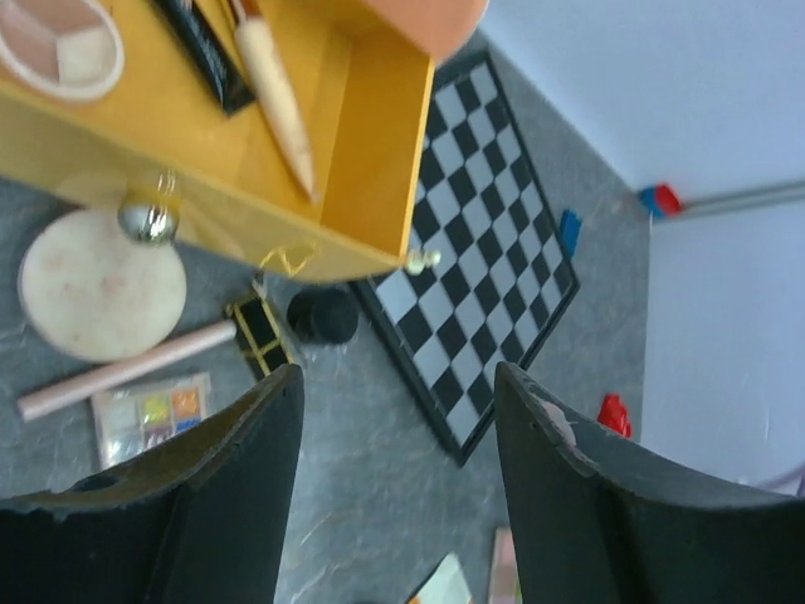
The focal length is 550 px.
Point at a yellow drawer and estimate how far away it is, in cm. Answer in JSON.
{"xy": [86, 151], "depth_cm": 18.4}
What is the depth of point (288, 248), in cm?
25.2
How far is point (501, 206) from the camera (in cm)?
58.8
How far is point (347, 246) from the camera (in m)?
0.239
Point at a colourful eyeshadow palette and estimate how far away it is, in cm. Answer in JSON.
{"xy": [149, 412], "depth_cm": 33.3}
